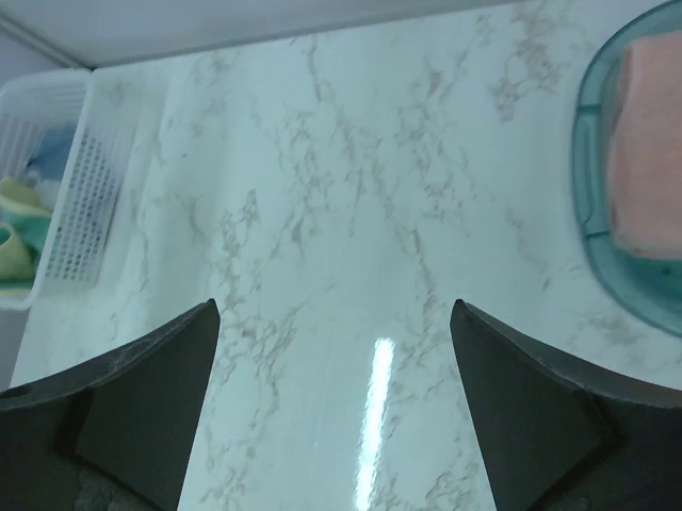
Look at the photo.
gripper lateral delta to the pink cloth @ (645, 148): Right 23 cm
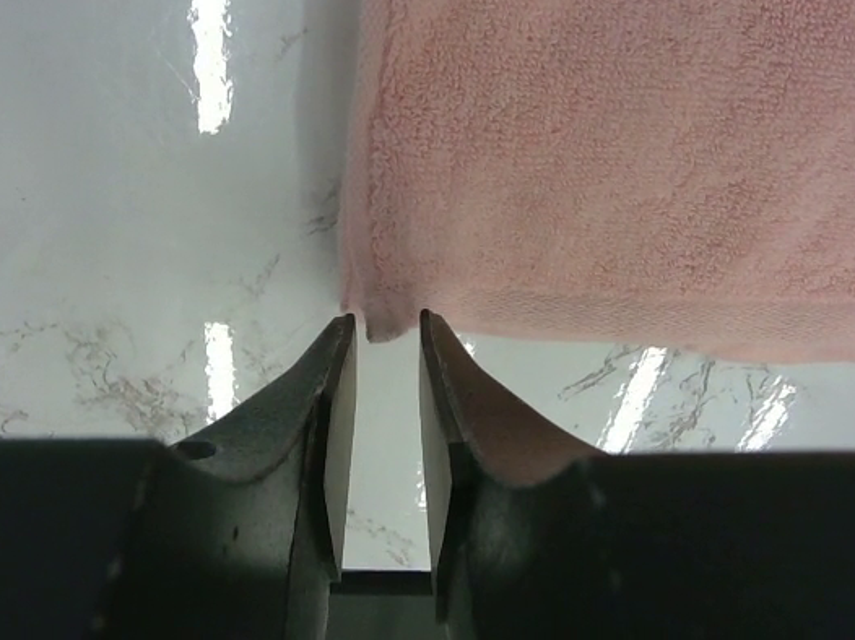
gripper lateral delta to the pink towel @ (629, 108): Right 6 cm
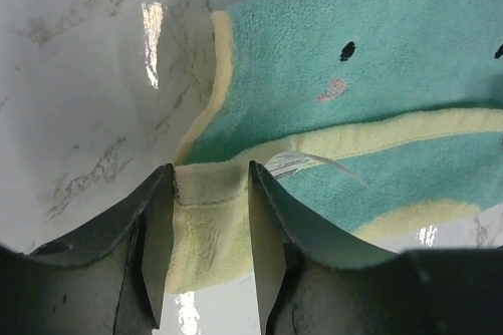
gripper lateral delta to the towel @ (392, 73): Right 8 cm
